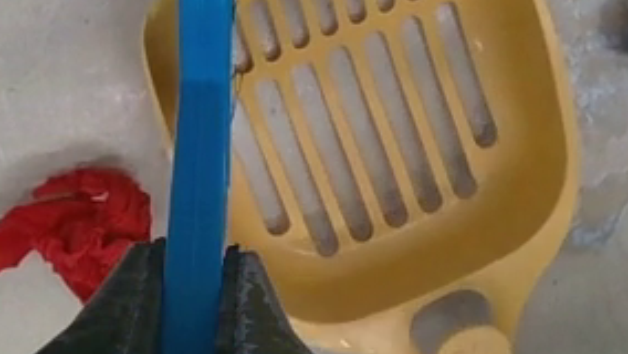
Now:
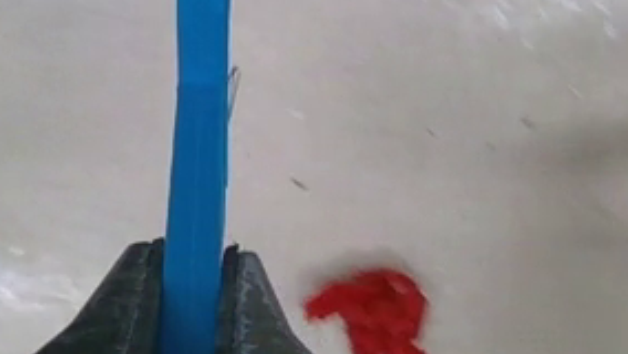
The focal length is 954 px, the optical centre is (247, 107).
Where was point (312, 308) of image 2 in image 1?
out of view
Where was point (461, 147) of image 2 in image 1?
out of view
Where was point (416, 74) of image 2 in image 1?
out of view
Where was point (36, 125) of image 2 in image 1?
out of view
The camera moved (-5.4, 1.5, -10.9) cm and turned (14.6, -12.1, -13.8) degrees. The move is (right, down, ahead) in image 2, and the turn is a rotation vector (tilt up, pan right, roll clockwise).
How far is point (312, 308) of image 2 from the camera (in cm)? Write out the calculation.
Match in image 1: out of view, so can't triangulate
Estimated depth ≈ 35.4 cm
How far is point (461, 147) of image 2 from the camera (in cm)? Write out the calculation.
Match in image 1: out of view, so can't triangulate
Estimated depth ≈ 35.8 cm
